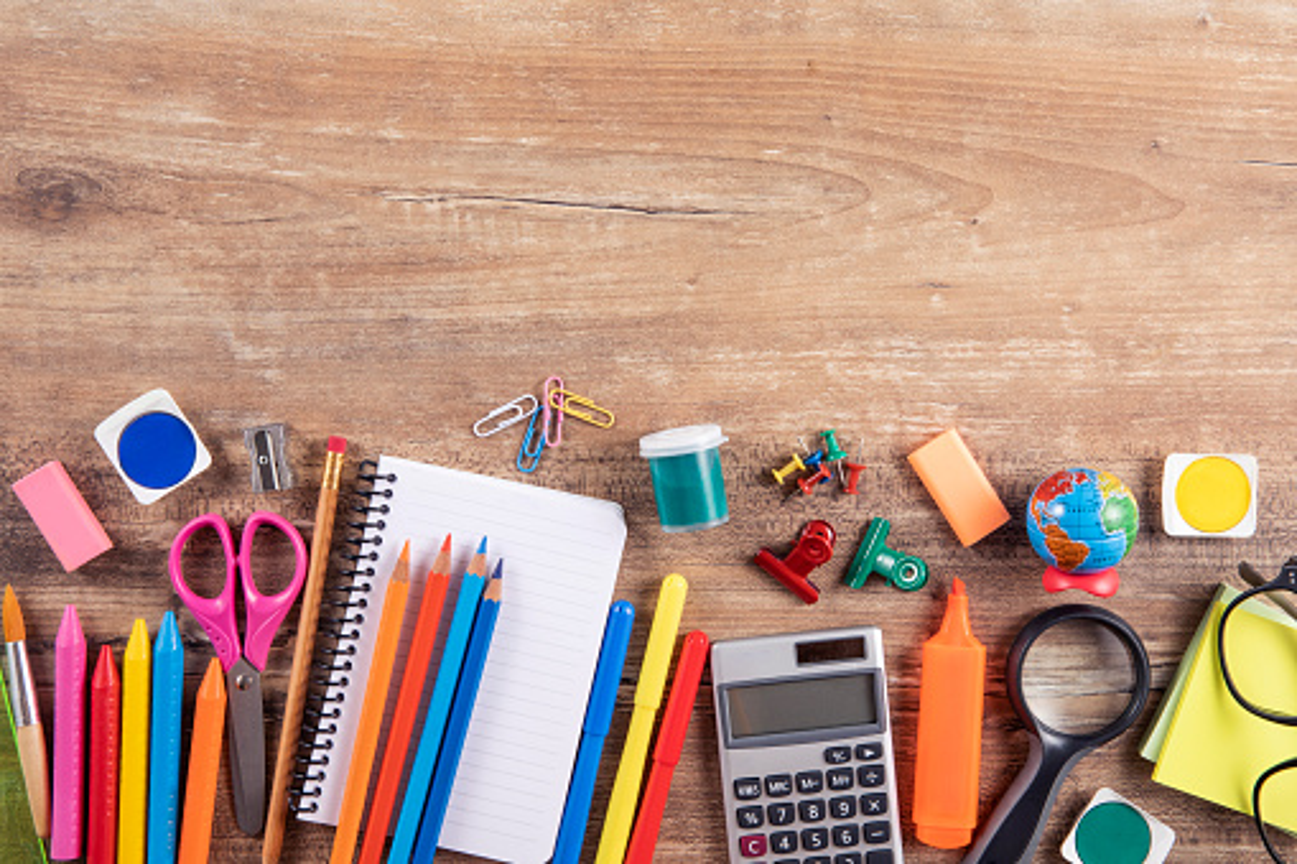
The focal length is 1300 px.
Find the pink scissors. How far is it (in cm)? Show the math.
Pixel: (243, 653)
Endpoints: (248, 518), (250, 834)
Apparent size = √((250 - 248)² + (834 - 518)²) = 316 px
Real size ≈ 13.8 cm
Distance = focal length · real size / apparent size = 1300 · 13.8 / 316 = 56.8 cm
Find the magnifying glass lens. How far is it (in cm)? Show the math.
Pixel: (1079, 676)
Endpoints: (1038, 720), (1117, 638)
Apparent size = √((1117 - 1038)² + (720 - 638)²) = 114 px
Real size ≈ 5.1 cm
Distance = focal length · real size / apparent size = 1300 · 5.1 / 114 = 58.2 cm
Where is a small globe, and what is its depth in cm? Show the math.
Pixel: (1081, 521)
Endpoints: (1028, 516), (1137, 526)
Apparent size = √((1137 - 1028)² + (526 - 516)²) = 109 px
Real size ≈ 4.6 cm
Distance = focal length · real size / apparent size = 1300 · 4.6 / 109 = 54.9 cm
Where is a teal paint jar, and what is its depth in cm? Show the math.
Pixel: (686, 477)
Endpoints: (681, 426), (696, 528)
Apparent size = √((696 - 681)² + (528 - 426)²) = 103 px
Real size ≈ 4.4 cm
Distance = focal length · real size / apparent size = 1300 · 4.4 / 103 = 55.5 cm
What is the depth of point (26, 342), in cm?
57.4
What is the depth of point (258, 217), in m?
0.57
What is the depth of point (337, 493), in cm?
57.3
